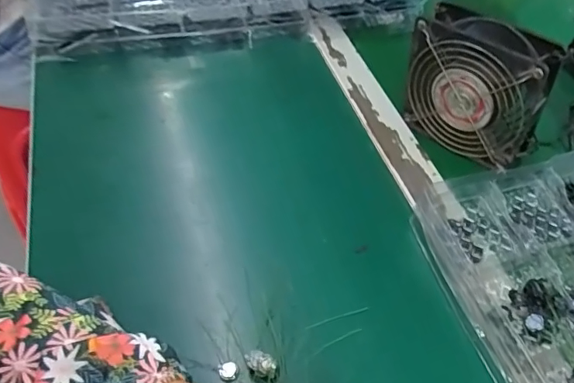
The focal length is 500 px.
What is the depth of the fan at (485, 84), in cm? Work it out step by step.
Opposite edges: (408, 60), (543, 110)
Actual size ≈ 12.8 cm
Size in pixels = √((543 - 408)² + (110 - 60)²) = 144 px
Depth = focal length × actual size / size in pixels = 500 × 12.8 / 144 = 44.4 cm
